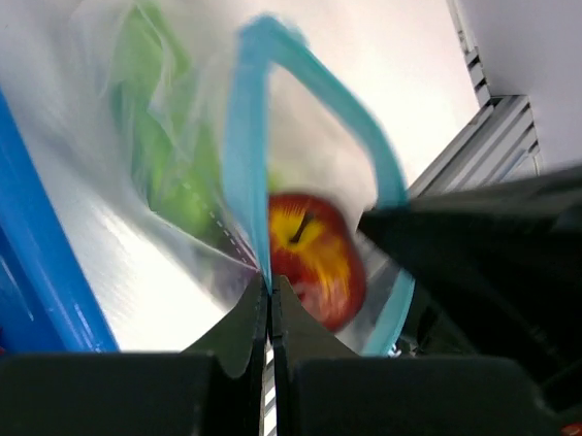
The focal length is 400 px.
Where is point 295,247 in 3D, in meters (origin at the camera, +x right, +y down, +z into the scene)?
(0.002, 0.013, 0.175)

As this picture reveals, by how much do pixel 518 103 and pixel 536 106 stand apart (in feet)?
0.074

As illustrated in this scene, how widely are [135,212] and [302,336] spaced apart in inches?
9.22

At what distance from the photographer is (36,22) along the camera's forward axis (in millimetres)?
234

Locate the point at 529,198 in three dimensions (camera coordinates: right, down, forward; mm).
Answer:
(67, -5, 114)

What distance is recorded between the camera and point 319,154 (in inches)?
14.49

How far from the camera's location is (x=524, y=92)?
0.521 m

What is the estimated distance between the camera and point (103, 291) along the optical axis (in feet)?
0.940

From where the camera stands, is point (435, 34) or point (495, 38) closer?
point (435, 34)

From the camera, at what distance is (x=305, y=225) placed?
179mm

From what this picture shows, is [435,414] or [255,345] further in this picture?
[255,345]

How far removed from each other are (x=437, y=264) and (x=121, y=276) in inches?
9.20

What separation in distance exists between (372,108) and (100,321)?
0.311m

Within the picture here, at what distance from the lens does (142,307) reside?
30.5 cm

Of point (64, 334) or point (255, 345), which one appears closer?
point (255, 345)

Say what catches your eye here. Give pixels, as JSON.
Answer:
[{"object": "teal zipper", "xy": [246, 135]}]

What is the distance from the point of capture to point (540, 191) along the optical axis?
11.6 centimetres

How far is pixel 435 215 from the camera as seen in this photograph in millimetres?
133
